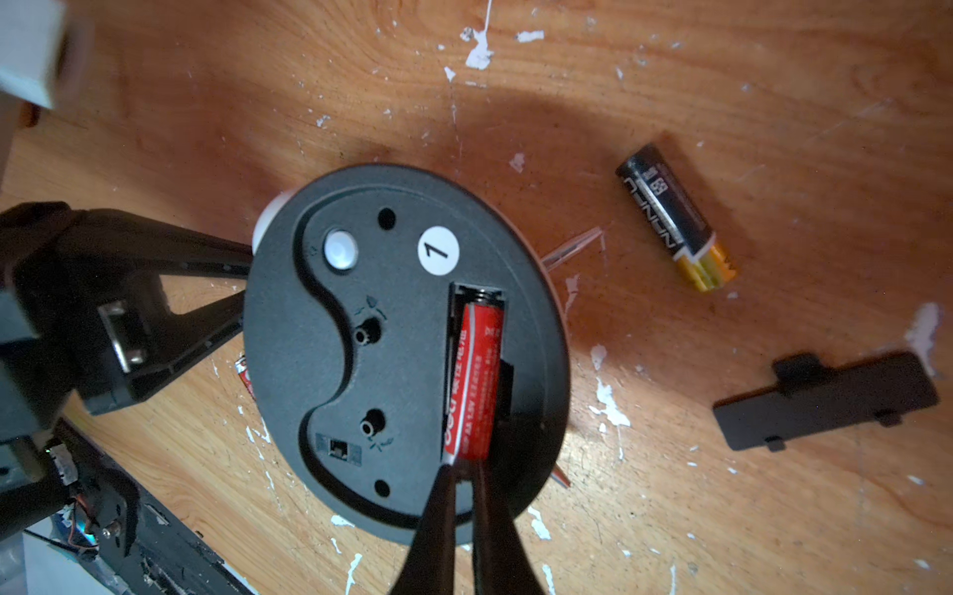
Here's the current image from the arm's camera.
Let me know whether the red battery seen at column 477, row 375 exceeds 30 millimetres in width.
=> no
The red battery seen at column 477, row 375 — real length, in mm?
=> 41 millimetres
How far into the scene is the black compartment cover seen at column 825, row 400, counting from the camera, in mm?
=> 109 millimetres
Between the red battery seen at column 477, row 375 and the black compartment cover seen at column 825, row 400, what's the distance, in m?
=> 0.116 metres
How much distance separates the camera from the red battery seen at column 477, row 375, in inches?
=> 3.6 inches
